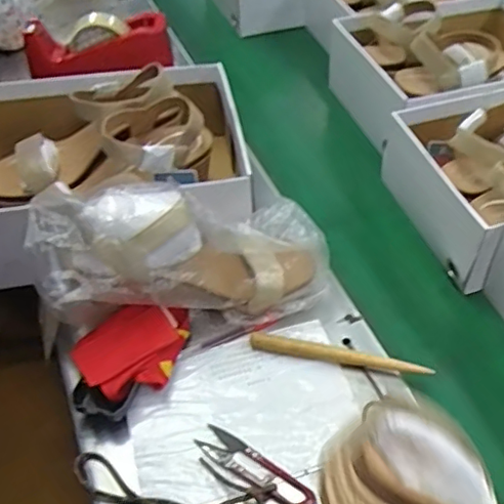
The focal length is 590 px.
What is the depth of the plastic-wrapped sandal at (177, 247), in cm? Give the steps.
Opposite edges: (30, 252), (328, 252)
Physical size ≈ 29.0 cm
Size in pixels = 328 - 30 = 298 px
Depth = focal length × physical size / size in pixels = 590 × 29.0 / 298 = 57.4 cm
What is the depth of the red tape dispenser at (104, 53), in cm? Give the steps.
Opposite edges: (24, 51), (170, 38)
Physical size ≈ 21.0 cm
Size in pixels = √((170 - 24)² + (51 - 38)²) = 147 px
Depth = focal length × physical size / size in pixels = 590 × 21.0 / 147 = 84.3 cm
